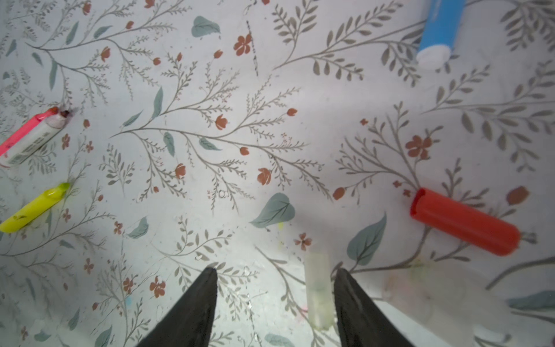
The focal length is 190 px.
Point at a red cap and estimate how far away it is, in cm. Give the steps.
Location: (464, 222)
Edges: (459, 238), (472, 207)
Span in pixels = √((472 − 459)² + (238 − 207)²) = 34 px
Real span ≈ 1.5 cm
Depth = focal length × real span / span in pixels = 190 × 1.5 / 34 = 8.4 cm
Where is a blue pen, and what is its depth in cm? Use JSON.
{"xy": [440, 33], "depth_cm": 10.1}
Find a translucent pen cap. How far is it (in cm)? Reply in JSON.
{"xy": [318, 288], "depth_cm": 12.2}
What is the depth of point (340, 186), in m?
0.124
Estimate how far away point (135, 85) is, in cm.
19.3
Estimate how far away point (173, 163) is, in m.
0.170
